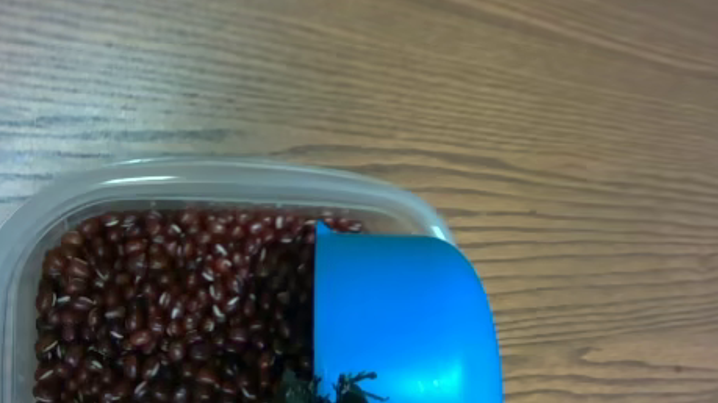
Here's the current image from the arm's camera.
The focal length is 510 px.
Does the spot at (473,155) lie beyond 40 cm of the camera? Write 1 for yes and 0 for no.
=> 0
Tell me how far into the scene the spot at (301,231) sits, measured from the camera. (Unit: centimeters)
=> Somewhere near 20.1 cm.
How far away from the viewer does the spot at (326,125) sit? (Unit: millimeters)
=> The camera is 251 mm from the spot at (326,125).
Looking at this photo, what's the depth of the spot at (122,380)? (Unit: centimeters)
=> Approximately 16.2 cm.
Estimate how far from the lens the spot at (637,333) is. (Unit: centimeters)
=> That's 36.7 cm.
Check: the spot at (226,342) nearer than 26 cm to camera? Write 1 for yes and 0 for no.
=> 1
